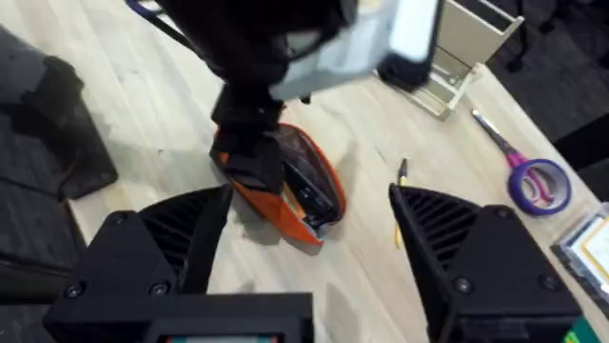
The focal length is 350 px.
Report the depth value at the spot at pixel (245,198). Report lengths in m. 0.524
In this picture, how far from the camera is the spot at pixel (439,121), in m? 0.643
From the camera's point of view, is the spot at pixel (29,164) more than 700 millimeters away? yes
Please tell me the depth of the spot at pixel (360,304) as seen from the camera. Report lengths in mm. 502
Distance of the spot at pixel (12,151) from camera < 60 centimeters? no
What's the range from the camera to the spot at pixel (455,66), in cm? 66.0
